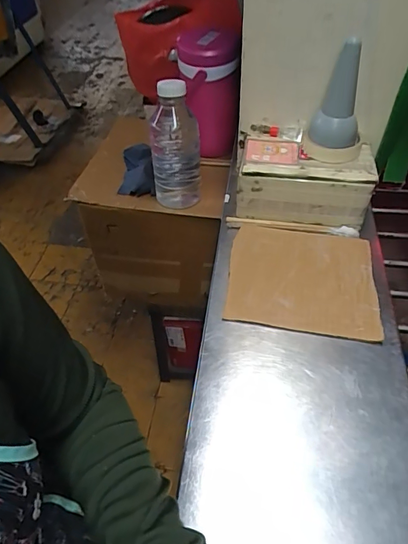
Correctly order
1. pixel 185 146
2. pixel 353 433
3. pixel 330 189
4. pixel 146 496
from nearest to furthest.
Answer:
pixel 146 496 → pixel 353 433 → pixel 330 189 → pixel 185 146

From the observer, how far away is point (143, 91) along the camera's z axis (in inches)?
37.38

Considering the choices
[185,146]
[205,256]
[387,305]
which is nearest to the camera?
[387,305]

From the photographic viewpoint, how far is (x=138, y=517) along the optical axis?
0.262m

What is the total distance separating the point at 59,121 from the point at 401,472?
255.6 cm

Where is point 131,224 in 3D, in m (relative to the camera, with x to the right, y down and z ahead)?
(-0.148, -0.097, 0.828)

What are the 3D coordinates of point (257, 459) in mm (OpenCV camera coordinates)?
(53, 185, 404)

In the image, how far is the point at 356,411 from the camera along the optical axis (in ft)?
1.421

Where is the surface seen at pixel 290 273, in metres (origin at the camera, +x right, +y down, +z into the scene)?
(0.117, 0.003, 0.552)

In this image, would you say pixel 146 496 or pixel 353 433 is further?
pixel 353 433

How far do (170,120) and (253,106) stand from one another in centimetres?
30.1

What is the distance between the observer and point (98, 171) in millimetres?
883

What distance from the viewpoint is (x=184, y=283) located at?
36.51 inches

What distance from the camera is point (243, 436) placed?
418 mm

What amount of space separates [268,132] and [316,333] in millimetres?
337

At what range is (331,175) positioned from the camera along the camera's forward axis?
58.1 centimetres

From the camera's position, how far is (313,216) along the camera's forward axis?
2.022ft

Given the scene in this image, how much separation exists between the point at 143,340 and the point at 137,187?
74.0 centimetres

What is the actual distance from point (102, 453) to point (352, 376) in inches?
11.31

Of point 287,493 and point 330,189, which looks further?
point 330,189

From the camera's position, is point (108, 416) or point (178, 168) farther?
point (178, 168)

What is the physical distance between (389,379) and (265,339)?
144 millimetres

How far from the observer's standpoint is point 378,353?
0.482 meters
